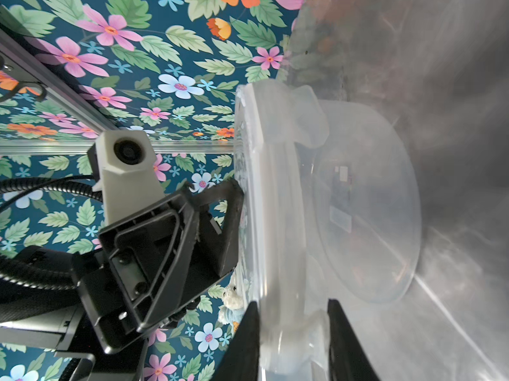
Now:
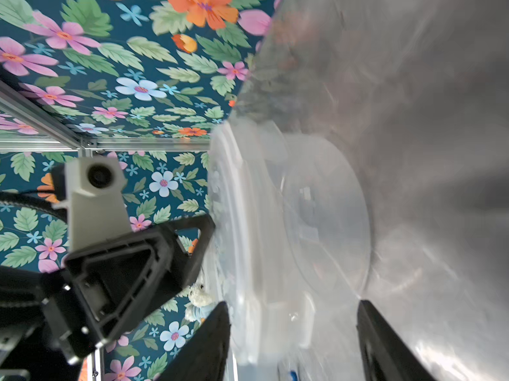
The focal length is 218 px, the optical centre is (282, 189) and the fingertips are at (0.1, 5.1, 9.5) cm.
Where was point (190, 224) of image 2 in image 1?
[217, 193]
